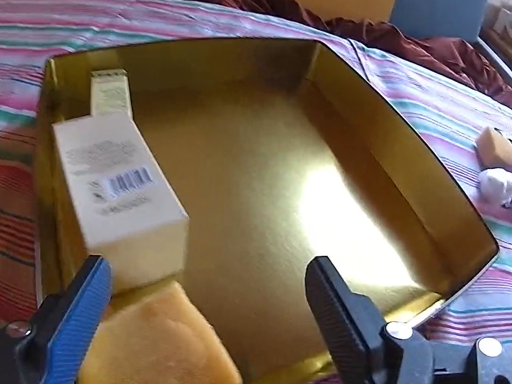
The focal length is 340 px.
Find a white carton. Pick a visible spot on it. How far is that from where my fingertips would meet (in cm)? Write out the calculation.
Where the fingertips would meet: pixel (206, 256), depth ≈ 13.1 cm
White carton: pixel (132, 219), depth ≈ 15.4 cm
Ahead = object depth − fingertip depth = 15.4 − 13.1 = 2.3 cm
Right of the fingertips ≈ -3.4 cm
Down from the fingertips ≈ -1.0 cm
Distance = √(ahead² + right² + down²) = √(2.3² + (-3.4)² + (-1.0)²) = 4.2 cm
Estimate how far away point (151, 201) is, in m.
0.164
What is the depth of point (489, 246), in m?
0.174
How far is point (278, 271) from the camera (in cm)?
20.6
